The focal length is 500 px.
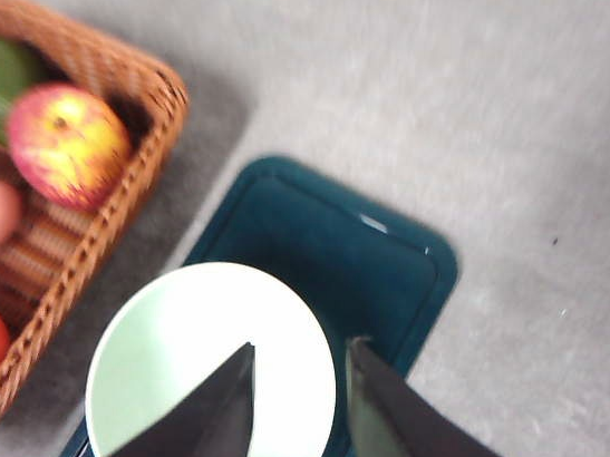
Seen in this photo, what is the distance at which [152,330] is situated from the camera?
0.294 m

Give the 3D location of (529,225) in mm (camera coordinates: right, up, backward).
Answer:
(144, 2, -326)

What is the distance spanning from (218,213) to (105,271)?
0.292 feet

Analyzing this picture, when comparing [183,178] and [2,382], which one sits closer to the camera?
[2,382]

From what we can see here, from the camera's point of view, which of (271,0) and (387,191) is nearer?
(387,191)

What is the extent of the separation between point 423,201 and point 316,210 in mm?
72

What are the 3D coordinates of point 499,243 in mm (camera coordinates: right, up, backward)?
(124, -10, -326)

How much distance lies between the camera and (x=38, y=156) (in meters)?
0.292

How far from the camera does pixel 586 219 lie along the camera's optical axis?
1.061 ft

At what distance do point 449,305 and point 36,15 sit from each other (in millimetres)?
330

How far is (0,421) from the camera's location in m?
0.330

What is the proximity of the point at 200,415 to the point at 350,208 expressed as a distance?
0.259 metres

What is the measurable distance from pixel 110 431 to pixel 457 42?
0.340 meters

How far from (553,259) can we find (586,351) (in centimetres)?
5.8

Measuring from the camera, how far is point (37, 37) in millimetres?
349

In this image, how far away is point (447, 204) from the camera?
1.106ft

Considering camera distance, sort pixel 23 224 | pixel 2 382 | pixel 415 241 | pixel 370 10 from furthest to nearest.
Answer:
pixel 370 10 → pixel 23 224 → pixel 415 241 → pixel 2 382

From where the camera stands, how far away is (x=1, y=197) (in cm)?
33.3

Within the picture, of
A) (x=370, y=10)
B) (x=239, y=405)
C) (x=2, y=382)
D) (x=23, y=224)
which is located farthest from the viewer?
(x=370, y=10)

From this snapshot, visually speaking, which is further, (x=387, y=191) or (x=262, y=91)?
(x=262, y=91)

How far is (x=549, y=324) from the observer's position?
1.010 ft

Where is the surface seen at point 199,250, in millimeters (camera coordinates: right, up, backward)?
(-72, -15, -343)

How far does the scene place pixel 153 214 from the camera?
36.0 centimetres
